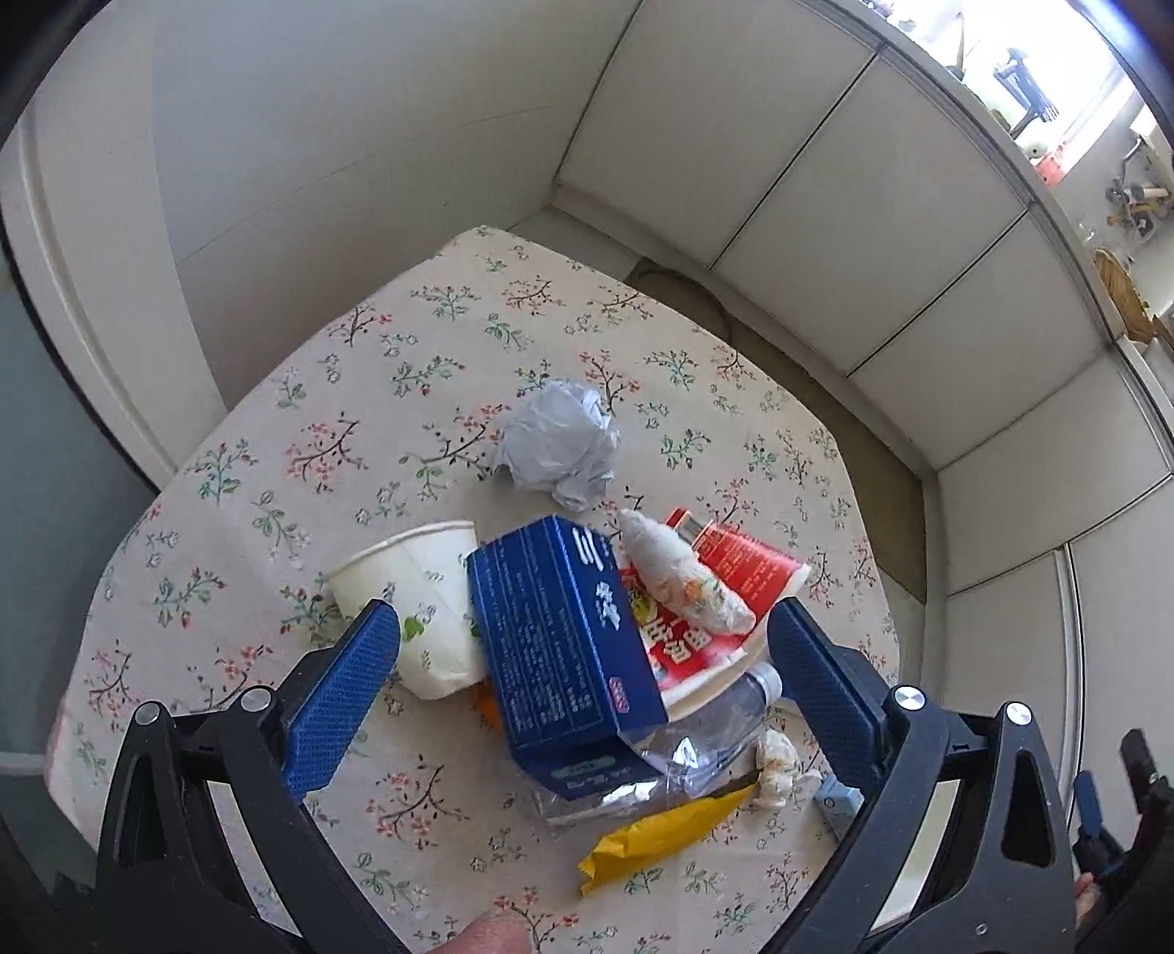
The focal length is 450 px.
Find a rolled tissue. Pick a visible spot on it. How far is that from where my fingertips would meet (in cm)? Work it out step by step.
Where the fingertips would meet: at (586, 598), depth ≈ 13.1 cm
Rolled tissue: at (683, 573), depth ≈ 22.4 cm
Ahead = object depth - fingertip depth = 22.4 - 13.1 = 9.3 cm
Right of the fingertips ≈ 4.9 cm
Down from the fingertips ≈ 1.3 cm
Straight-line distance = √(ahead² + right² + down²) = √(9.3² + 4.9² + 1.3²) = 10.6 cm
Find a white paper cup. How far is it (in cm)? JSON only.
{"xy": [412, 588], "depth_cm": 20.1}
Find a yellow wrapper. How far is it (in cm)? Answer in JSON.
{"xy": [661, 837], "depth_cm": 17.3}
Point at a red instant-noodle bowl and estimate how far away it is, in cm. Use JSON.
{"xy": [734, 573], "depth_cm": 24.4}
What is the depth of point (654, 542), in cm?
23.5
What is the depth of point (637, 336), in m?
0.382
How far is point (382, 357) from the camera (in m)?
0.292
